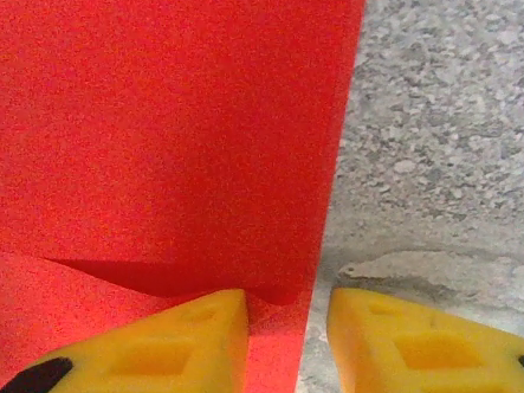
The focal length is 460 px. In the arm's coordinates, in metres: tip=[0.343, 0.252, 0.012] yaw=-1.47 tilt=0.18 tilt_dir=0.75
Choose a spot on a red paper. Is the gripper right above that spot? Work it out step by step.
Red paper: pixel (135, 21)
Where the gripper would land: (295, 309)
Offset right in the image ≈ -0.025 m
Offset up in the image ≈ 0.057 m
Image right, in the arm's axes = (cos(yaw), sin(yaw)) = (cos(-1.47), sin(-1.47)) = (0.101, -0.995)
Image up, in the arm's axes = (-sin(yaw), cos(yaw)) = (0.995, 0.101)
Move = offset right × image right + offset up × image up = -0.025 × (0.101, -0.995) + 0.057 × (0.995, 0.101) = (0.054, 0.031) m
Target = tip + move = (0.343, 0.252) + (0.054, 0.031) = (0.397, 0.283) m
Length of the move = √(0.054² + 0.031²) = 0.062 m
Lined up (within 0.02 m)? 0.062 ≥ 0.02, so no
